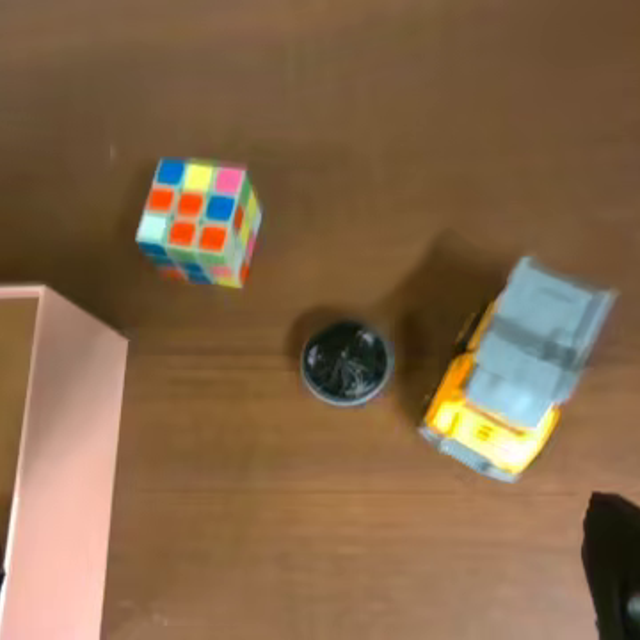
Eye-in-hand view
Question: After a left-right flip of the image, is the toy truck to the right or left of the multicoloured puzzle cube at x=200, y=224?
Answer: left

Question: If the goal is to get the toy truck farther from the photo's vertical midline, should I tap its right or left side?
Answer: left

Question: Which of the multicoloured puzzle cube at x=200, y=224 or the toy truck would a wiper moving upward from the image's bottom border reach sooner?
Answer: the toy truck

Question: After turning the picture upside down, would the toy truck end up nearer the bottom edge than the multicoloured puzzle cube at x=200, y=224?
Answer: no

